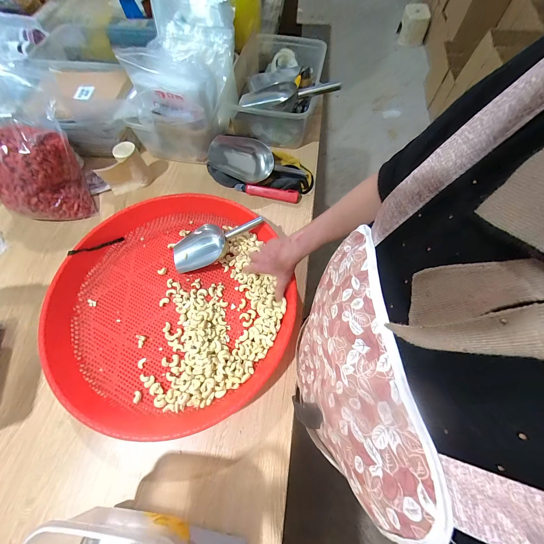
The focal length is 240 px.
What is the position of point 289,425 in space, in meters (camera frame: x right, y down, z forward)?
(0.032, 0.287, 0.456)

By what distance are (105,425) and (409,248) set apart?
513 mm

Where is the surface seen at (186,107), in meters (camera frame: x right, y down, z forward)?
(-0.197, -0.381, 0.564)

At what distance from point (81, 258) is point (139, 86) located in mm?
406

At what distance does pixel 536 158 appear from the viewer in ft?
0.412

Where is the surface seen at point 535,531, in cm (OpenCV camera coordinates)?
(11.1, 10.9, 10.3)

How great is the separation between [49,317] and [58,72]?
0.726m

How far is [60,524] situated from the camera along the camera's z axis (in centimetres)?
28.2

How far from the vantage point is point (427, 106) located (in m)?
1.807

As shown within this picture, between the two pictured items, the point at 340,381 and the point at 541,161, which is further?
the point at 340,381

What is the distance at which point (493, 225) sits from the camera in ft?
0.417

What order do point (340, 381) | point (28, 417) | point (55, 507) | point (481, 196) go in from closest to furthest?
point (481, 196)
point (340, 381)
point (55, 507)
point (28, 417)

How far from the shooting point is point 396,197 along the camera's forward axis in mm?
195

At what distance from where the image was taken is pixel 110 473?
0.425 metres

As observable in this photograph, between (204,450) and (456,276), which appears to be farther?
(204,450)

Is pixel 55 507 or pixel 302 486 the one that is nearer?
pixel 55 507

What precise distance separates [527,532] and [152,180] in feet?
2.773

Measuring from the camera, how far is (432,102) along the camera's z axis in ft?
5.657

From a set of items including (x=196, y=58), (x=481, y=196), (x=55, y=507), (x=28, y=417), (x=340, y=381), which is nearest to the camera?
(x=481, y=196)

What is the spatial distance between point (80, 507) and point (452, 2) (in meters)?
2.847

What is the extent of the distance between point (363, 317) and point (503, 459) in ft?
0.332

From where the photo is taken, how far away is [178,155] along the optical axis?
688 mm

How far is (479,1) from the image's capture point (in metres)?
1.417
